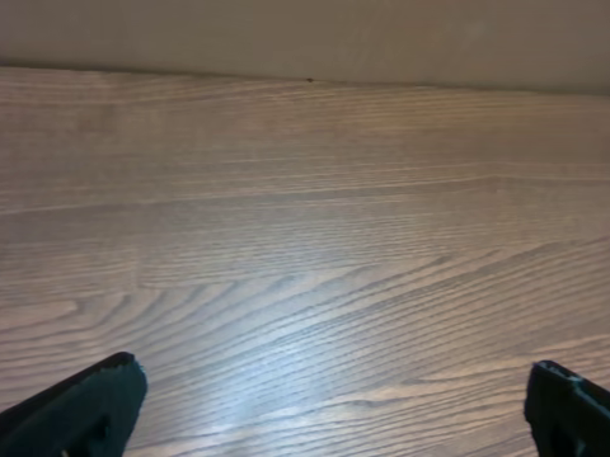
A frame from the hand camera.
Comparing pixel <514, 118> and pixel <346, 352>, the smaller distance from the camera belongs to pixel <346, 352>.
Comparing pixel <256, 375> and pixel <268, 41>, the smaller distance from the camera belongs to pixel <256, 375>.
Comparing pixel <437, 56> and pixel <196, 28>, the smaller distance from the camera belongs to pixel <196, 28>.
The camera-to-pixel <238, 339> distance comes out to 37.2 cm.
